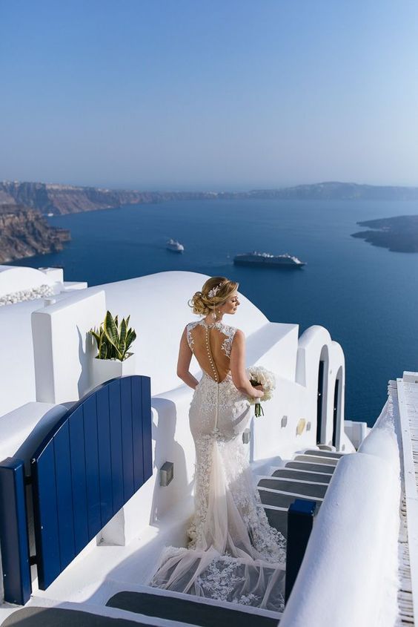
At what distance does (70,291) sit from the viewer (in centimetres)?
1208

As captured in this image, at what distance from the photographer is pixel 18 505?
105 inches

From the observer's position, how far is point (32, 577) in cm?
291

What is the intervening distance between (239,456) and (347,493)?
7.47ft

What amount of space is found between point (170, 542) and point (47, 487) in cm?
162

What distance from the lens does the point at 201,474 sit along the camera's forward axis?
4152mm

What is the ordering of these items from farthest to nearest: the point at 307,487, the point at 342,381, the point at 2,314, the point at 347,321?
1. the point at 347,321
2. the point at 342,381
3. the point at 2,314
4. the point at 307,487

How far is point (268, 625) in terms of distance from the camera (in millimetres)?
2918

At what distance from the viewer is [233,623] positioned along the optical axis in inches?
117

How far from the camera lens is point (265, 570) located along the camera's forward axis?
11.8 ft

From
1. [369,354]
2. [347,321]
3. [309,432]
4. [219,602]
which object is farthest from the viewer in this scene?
[347,321]

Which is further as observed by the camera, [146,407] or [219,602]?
[146,407]

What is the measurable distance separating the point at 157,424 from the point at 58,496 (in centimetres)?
137

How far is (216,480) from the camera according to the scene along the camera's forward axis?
4070mm

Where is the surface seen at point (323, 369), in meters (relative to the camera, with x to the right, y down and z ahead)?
(2.70, 1.33, 13.52)

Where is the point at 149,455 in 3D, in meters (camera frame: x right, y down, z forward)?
(-0.42, 0.99, 4.02)

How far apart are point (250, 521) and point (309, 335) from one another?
322 inches

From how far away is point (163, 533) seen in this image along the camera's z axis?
4.10 m

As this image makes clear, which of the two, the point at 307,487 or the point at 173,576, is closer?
the point at 173,576

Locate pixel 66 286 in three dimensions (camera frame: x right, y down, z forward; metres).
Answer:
(-3.83, -0.72, 15.38)

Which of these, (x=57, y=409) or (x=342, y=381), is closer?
(x=57, y=409)

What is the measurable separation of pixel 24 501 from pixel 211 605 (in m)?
1.22

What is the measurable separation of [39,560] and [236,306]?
1.96m
